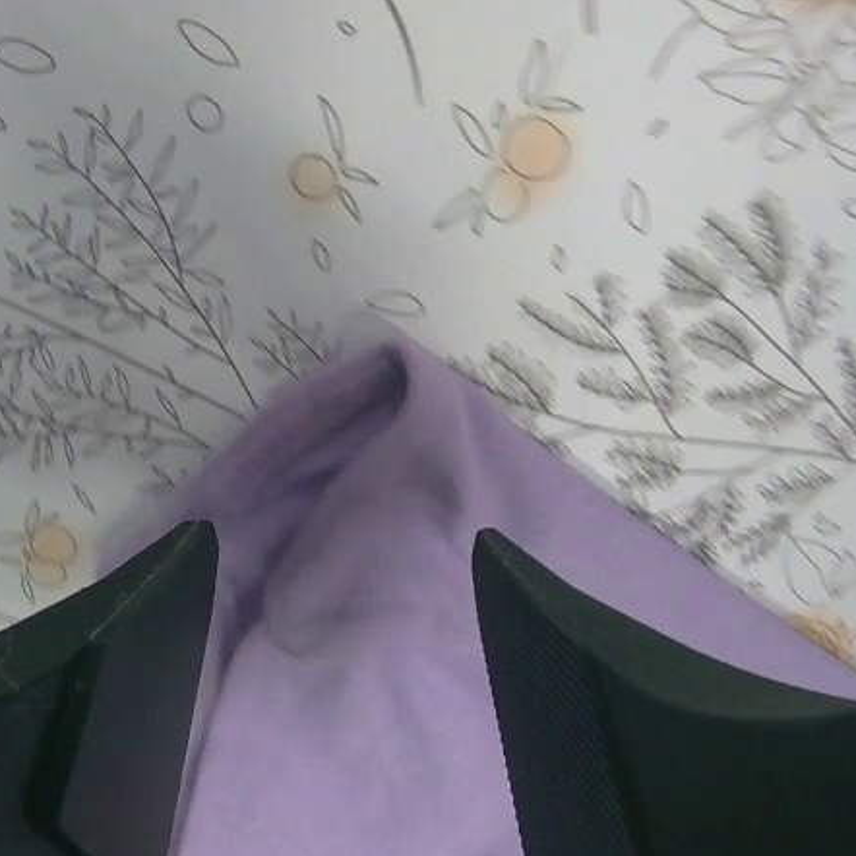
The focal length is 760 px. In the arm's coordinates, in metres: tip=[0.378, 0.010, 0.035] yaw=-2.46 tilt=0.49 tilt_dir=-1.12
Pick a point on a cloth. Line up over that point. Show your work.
Cloth: at (345, 783)
Where the gripper would land: (328, 499)
Gap right in the image ≈ 0.004 m
Gap up in the image ≈ -0.086 m
Image right, in the arm's axes = (cos(yaw), sin(yaw)) = (cos(-2.46), sin(-2.46)) = (-0.777, -0.630)
Image up, in the arm's axes = (-sin(yaw), cos(yaw)) = (0.630, -0.777)
Move = gap right * image right + gap up * image up = 0.004 * (-0.777, -0.630) + (-0.086) * (0.630, -0.777) = (-0.057, 0.064) m
Goal = tip + move = (0.378, 0.010) + (-0.057, 0.064) = (0.321, 0.074) m
Length of the move = sqrt((-0.057)^2 + 0.064^2) = 0.086 m
Lined up before moving (within 0.02 m)? 0.086 >= 0.02, so no
